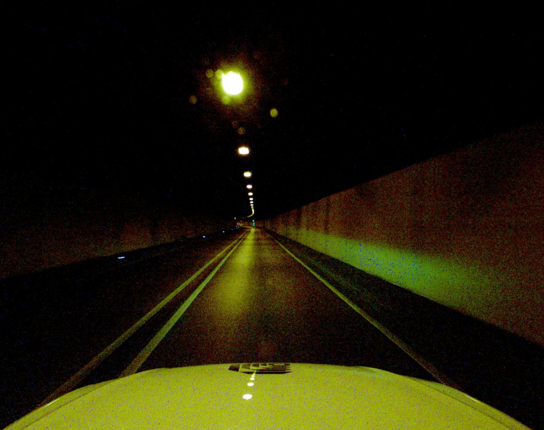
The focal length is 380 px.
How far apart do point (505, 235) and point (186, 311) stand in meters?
5.09

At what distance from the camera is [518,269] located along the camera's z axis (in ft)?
15.6

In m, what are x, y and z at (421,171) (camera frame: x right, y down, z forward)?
(2.88, -0.83, 7.51)

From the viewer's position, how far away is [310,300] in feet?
25.2

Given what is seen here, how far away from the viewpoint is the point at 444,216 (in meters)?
6.59

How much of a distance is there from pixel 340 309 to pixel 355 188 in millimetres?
6342

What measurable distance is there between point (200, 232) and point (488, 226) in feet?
128

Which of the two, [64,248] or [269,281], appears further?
[64,248]

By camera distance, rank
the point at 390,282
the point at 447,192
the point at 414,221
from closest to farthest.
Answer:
the point at 447,192, the point at 414,221, the point at 390,282

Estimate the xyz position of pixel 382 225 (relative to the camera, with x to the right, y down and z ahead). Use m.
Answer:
(2.77, 0.28, 9.71)

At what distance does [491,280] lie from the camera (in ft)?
17.3

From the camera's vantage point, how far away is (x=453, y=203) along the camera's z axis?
6306 mm

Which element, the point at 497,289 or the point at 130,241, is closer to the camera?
the point at 497,289

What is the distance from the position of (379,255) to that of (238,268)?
544 centimetres

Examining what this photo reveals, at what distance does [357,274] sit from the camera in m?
10.9

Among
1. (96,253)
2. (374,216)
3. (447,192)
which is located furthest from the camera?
(96,253)

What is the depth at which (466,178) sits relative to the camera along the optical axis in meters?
5.95

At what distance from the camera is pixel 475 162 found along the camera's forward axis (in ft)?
18.8

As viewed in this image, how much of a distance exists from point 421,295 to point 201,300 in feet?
14.3

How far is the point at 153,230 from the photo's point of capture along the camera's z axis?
904 inches

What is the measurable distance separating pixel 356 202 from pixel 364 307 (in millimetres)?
5742

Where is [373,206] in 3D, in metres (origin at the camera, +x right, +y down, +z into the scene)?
(2.74, -0.21, 10.45)

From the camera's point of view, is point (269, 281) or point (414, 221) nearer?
point (414, 221)
